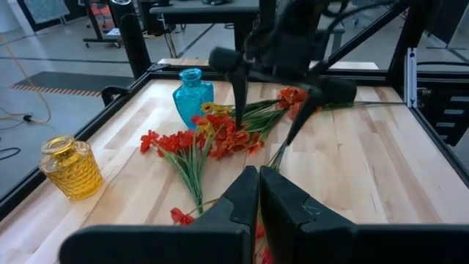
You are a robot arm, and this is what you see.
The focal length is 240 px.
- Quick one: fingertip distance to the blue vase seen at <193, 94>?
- 0.398 m
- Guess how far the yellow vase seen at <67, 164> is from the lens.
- 0.357 m
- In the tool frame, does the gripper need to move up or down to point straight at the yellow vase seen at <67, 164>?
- down
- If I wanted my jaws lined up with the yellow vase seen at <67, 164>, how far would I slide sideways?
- 0.268 m to the left
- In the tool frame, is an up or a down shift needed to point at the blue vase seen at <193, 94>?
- down
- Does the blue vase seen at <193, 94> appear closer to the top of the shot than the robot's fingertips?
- yes
